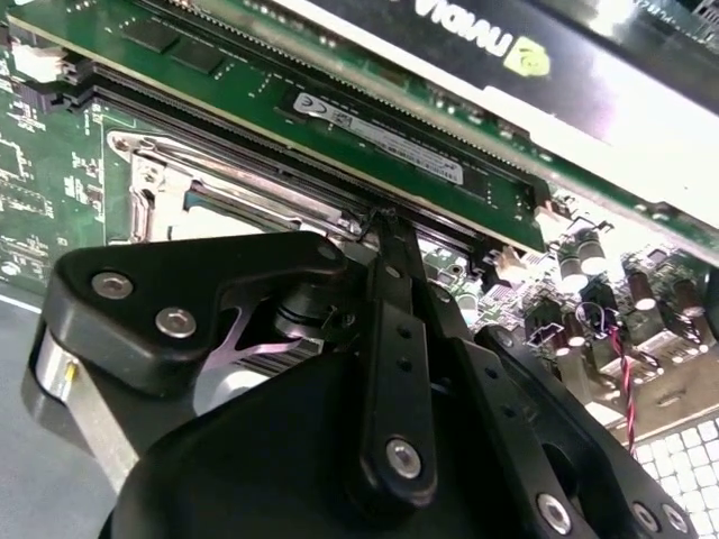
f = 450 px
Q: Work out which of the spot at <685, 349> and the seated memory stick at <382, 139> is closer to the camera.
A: It's the seated memory stick at <382, 139>.
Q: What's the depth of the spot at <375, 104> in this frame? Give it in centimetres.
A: About 12.6 cm.
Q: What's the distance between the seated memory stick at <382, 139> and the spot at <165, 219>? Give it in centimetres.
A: They're about 9.3 cm apart.
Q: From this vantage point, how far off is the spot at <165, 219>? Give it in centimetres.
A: Around 16.5 cm.
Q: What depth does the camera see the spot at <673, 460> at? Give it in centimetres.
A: The camera is 15.1 cm from the spot at <673, 460>.
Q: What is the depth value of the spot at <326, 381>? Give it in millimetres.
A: Roughly 81 mm from the viewpoint.
